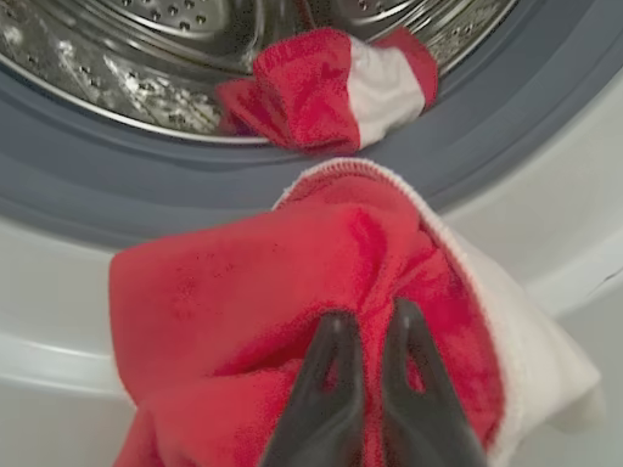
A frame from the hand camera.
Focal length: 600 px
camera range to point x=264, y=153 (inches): 11.8
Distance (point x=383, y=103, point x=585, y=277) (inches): 5.1
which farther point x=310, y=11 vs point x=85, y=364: point x=310, y=11
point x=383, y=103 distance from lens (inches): 11.3
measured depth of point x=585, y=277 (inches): 10.9
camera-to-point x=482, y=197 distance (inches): 10.3
